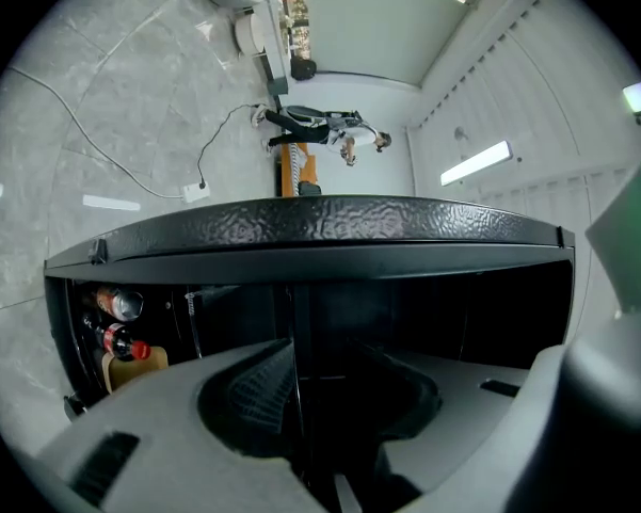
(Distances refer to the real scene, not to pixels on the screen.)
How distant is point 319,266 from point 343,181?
3196 mm

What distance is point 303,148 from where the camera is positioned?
99.62 inches

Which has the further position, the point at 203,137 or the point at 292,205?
the point at 203,137

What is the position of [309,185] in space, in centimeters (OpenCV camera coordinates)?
(-17.6, -118.5, 254.5)

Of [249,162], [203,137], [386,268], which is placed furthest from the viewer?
[249,162]

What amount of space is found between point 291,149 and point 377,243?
9.202ft

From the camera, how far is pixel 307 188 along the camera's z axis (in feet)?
8.24

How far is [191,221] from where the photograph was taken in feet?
0.19

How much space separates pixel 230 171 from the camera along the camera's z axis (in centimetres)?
112.1

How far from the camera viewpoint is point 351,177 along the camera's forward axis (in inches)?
113.63

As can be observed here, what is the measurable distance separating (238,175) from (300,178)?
1458 mm

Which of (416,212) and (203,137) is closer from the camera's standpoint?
(416,212)

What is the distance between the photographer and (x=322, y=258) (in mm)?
60

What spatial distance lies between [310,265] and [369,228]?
2.6 centimetres

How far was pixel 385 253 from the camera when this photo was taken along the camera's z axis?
2.18 inches

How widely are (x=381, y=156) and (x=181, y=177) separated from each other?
3359 millimetres

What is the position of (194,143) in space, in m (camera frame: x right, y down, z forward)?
(-0.723, -0.659, 0.678)

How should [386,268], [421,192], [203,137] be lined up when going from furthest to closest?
[421,192] > [203,137] > [386,268]

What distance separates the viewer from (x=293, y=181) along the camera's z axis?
90.32 inches

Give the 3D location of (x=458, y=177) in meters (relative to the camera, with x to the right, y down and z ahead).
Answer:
(1.765, -1.027, 1.590)

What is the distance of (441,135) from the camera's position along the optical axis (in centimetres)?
204.5

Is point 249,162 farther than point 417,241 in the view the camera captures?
Yes

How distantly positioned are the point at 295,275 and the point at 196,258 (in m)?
0.04
